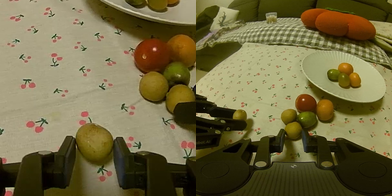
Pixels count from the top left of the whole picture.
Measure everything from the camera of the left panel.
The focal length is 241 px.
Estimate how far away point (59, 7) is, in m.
0.292
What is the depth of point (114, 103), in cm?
21.0
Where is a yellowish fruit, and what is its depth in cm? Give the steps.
Position in the image: (94, 142)
Edges: (89, 162), (98, 124)
Span in the image = √((98 - 89)² + (162 - 124)²) = 39 px
Actual span ≈ 2.5 cm
Distance = focal length · actual span / span in the image = 241 · 2.5 / 39 = 15.4 cm
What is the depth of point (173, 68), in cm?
21.8
